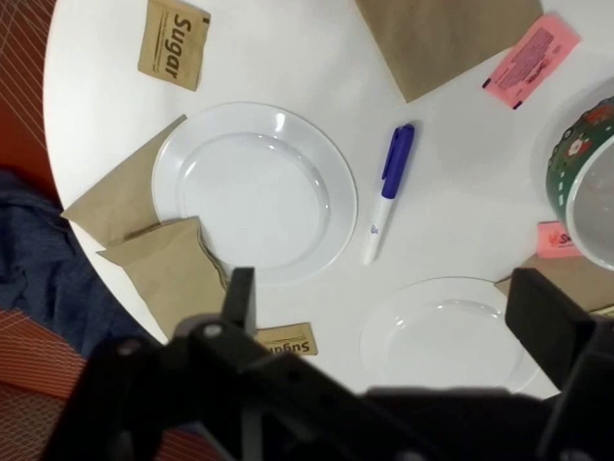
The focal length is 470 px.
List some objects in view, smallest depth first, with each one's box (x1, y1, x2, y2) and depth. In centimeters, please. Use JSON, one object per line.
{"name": "pink sweetener packet", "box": [483, 13, 580, 109], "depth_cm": 33.1}
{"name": "brown paper napkin", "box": [356, 0, 542, 102], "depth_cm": 34.2}
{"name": "brown sugar packet", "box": [138, 0, 210, 91], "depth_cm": 36.3}
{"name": "pink sweetener packet", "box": [537, 222, 581, 259], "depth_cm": 41.2}
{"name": "white plate", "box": [152, 103, 357, 283], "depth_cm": 42.3}
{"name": "brown sugar packet", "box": [61, 115, 186, 248], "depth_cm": 45.3}
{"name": "brown paper napkin", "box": [62, 116, 225, 338], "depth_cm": 47.5}
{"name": "brown sugar packet", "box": [98, 218, 225, 338], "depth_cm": 47.6}
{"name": "white plate", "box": [360, 278, 539, 392], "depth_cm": 48.3}

